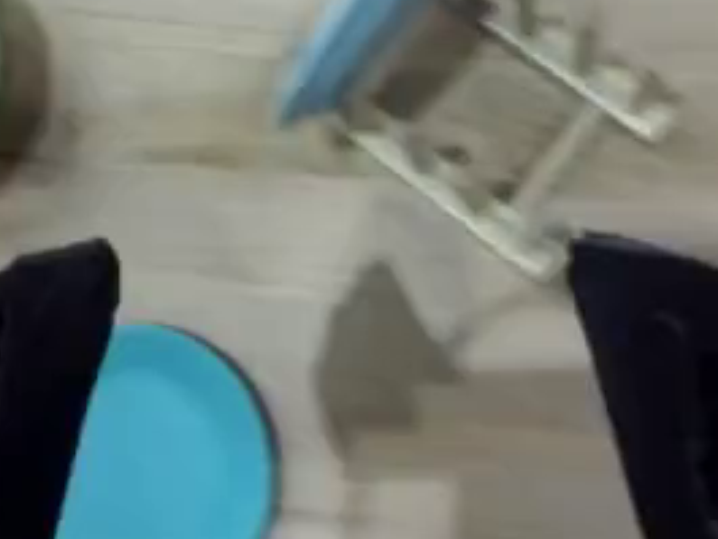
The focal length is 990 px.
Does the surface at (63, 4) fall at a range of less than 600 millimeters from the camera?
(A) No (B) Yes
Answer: B
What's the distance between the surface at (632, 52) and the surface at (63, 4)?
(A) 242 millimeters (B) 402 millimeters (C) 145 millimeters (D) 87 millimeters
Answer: A
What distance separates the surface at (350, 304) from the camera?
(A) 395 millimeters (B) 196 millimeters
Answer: A
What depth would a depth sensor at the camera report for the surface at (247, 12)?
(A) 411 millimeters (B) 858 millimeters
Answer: A
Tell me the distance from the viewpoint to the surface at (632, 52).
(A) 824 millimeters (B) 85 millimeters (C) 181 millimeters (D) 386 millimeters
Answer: D
